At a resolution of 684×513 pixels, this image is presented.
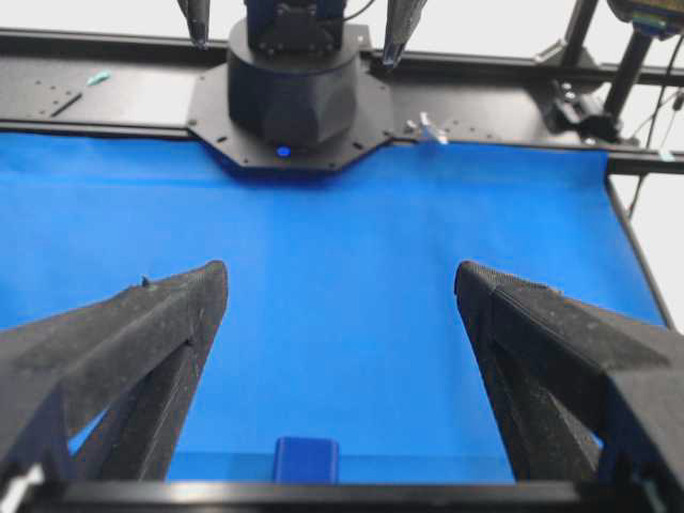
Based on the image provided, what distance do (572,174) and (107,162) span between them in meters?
0.44

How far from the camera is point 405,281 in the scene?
0.57 m

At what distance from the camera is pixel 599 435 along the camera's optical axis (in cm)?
9.3

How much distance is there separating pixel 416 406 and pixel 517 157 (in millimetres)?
284

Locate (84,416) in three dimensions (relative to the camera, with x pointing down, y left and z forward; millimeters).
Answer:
(23, 34, 94)

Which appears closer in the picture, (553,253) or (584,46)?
(553,253)

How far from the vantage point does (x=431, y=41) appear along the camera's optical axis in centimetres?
81.7

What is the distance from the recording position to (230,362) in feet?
1.65

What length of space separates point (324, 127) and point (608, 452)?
0.56 metres

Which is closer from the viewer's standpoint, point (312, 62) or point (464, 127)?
point (312, 62)

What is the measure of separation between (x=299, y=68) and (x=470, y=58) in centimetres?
27.1

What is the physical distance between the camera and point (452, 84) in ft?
2.51

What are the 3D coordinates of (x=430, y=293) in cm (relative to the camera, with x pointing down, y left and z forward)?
(3.4, -8.2, 56.0)

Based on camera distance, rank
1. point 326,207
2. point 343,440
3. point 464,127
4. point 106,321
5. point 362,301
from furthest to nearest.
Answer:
point 464,127, point 326,207, point 362,301, point 343,440, point 106,321

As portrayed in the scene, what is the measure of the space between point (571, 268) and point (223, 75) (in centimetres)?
38.8

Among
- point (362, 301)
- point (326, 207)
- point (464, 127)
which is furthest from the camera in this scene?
point (464, 127)

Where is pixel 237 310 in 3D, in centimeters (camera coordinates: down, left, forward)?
(4.6, 7.3, 53.4)

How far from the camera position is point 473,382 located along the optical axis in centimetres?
50.8

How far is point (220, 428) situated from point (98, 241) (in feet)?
0.67

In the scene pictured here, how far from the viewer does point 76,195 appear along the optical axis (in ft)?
1.98

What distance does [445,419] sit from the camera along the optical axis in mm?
484

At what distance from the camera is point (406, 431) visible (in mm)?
476

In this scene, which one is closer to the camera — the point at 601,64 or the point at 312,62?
the point at 312,62
